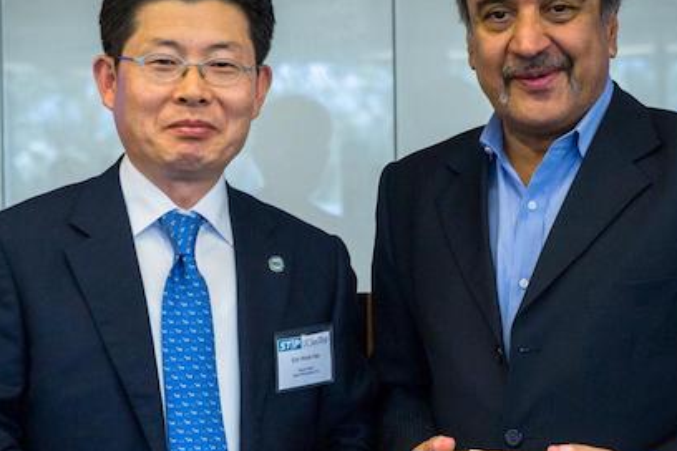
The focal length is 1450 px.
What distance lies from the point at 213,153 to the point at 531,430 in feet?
2.21

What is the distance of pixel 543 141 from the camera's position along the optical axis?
2.46 meters

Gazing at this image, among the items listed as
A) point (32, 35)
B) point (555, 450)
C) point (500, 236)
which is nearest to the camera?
point (555, 450)

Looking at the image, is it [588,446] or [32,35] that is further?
[32,35]

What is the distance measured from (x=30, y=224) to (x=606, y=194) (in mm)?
933

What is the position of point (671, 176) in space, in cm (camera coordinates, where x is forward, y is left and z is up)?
(233, -54, 8)

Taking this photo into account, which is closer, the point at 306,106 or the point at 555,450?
the point at 555,450

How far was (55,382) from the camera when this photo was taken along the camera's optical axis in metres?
2.26

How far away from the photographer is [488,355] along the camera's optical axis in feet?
7.65

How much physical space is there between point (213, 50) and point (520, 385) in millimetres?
725

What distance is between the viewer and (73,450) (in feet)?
7.38

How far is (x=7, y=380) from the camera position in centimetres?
225

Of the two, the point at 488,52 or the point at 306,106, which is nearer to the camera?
the point at 488,52

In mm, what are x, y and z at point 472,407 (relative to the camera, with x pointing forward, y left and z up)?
(2322, -216, -293)

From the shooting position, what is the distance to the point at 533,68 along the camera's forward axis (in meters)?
2.37

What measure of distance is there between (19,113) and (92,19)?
43cm

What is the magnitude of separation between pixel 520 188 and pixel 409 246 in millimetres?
236

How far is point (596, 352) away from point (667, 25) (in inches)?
132

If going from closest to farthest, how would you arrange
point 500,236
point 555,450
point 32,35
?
point 555,450 → point 500,236 → point 32,35

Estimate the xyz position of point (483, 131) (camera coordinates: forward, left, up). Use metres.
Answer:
(2.56, -0.26, 0.16)

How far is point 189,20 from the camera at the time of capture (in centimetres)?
234

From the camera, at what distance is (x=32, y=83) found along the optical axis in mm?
5304

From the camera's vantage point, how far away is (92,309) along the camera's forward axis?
2277mm
